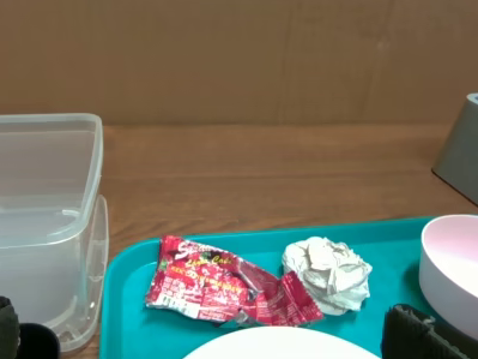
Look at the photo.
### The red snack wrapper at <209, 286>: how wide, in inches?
Somewhere near 1.9 inches.

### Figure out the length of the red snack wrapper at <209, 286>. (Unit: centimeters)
around 12.6 centimeters

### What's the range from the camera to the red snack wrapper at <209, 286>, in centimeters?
It's about 30.5 centimeters away.

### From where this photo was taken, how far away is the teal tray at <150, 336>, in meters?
It's roughly 0.282 meters from the lens.

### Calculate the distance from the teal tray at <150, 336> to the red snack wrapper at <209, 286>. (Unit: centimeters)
About 5.8 centimeters apart.

